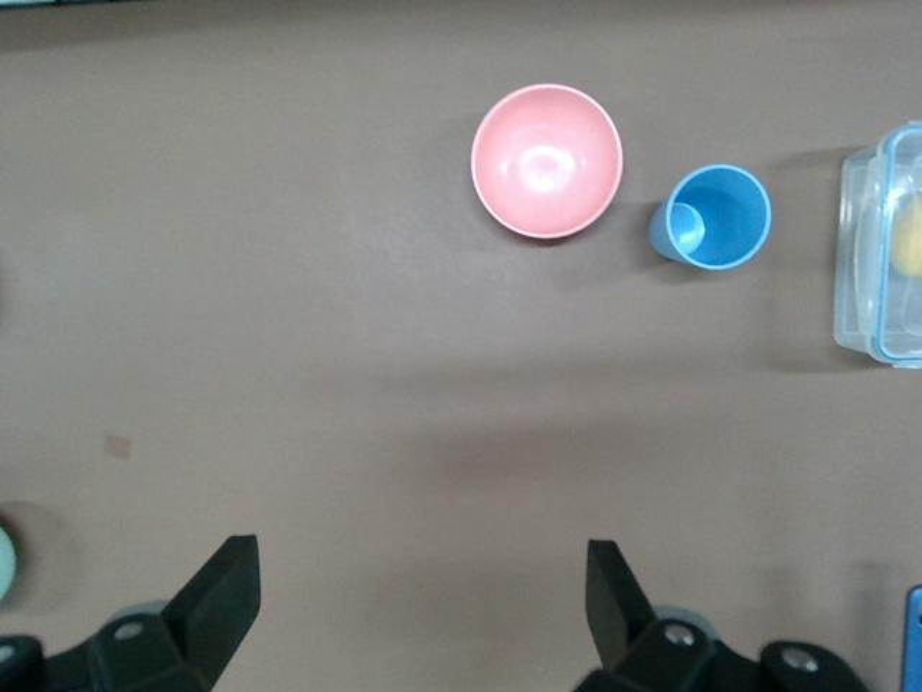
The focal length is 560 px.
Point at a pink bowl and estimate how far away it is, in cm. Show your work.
Pixel: (545, 154)
Edges: (546, 84), (546, 238)
Size in the image = 238 − 84 = 154 px
Real size ≈ 13.6 cm
Distance from the camera = focal length × real size ÷ size in the image = 560 × 13.6 ÷ 154 = 49.5 cm
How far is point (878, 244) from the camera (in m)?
0.48
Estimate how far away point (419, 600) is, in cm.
60.6
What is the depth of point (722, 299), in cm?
55.6
